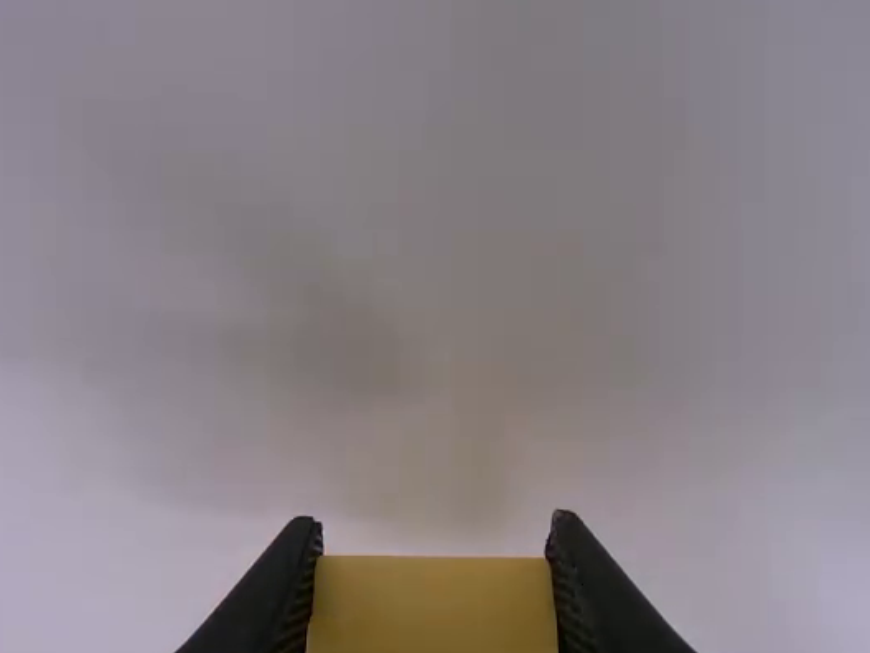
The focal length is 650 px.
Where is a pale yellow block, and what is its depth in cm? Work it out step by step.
Pixel: (404, 630)
Endpoints: (310, 629), (556, 629)
Span in the image = 556 - 310 = 246 px
Physical span ~ 3.1 cm
Distance from the camera = focal length * physical span / span in the image = 650 * 3.1 / 246 = 8.2 cm
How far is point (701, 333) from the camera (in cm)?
10.5
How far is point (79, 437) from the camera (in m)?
0.132
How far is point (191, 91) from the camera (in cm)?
9.0
